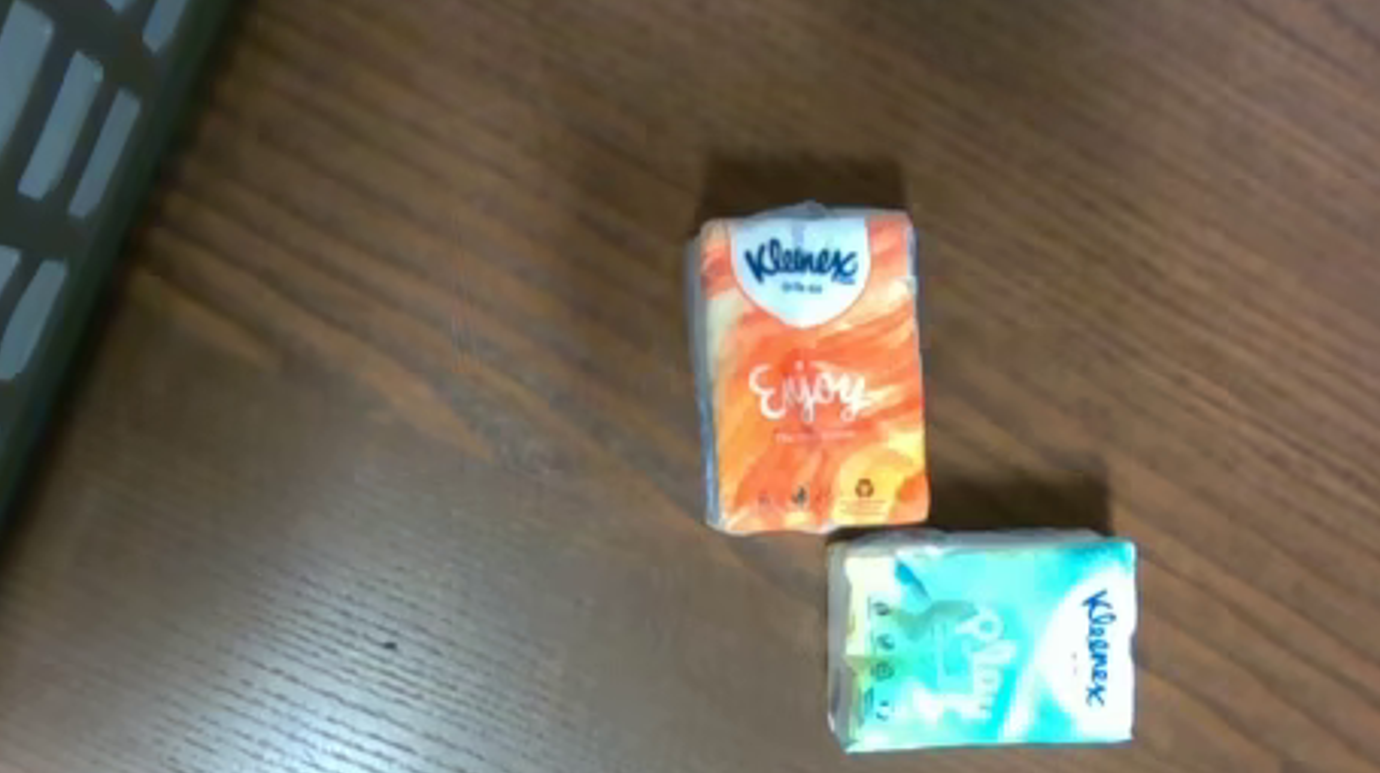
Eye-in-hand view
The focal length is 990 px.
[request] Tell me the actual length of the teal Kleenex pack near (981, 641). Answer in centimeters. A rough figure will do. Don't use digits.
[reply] seven centimetres
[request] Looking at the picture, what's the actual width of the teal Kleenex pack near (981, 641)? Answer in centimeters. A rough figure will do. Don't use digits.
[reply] five centimetres
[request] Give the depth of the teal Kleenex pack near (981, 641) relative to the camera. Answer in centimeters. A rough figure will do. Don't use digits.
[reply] twenty-four centimetres
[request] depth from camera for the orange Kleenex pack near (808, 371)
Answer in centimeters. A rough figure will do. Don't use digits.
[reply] twenty-three centimetres
